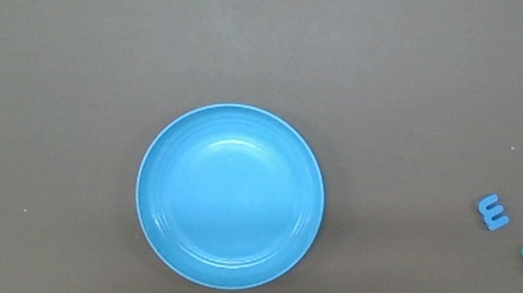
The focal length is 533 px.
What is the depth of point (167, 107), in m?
0.573
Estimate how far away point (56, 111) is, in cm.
57.4
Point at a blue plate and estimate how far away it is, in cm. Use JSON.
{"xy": [232, 197], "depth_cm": 57.9}
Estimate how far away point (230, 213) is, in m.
0.580
